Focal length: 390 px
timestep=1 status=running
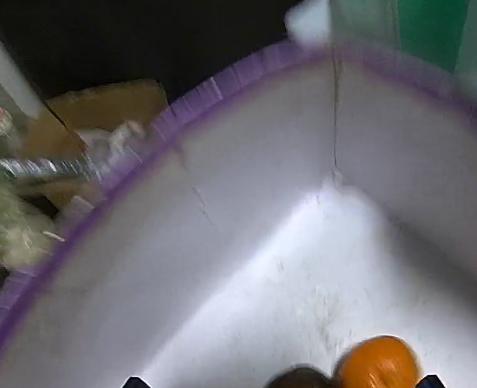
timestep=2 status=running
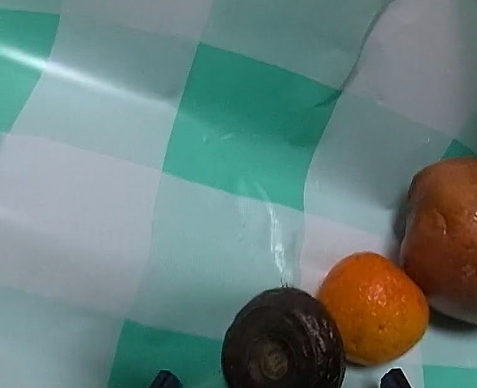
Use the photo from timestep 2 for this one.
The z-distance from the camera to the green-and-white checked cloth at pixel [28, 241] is 10 centimetres.
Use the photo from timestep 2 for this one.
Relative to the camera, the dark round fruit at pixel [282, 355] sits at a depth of 10 centimetres.
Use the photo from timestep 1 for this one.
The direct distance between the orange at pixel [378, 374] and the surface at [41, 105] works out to 84 centimetres.
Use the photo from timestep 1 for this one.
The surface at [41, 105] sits 77 centimetres from the camera.
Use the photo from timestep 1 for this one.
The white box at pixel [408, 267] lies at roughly 22 centimetres from the camera.
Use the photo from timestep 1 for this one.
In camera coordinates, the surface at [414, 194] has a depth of 20 centimetres.
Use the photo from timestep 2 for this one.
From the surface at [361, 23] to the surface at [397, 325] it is 11 centimetres.
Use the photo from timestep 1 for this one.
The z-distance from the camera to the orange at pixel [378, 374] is 16 centimetres.
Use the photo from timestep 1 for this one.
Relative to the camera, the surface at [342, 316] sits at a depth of 21 centimetres.
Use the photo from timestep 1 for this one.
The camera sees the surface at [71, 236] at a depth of 14 centimetres.
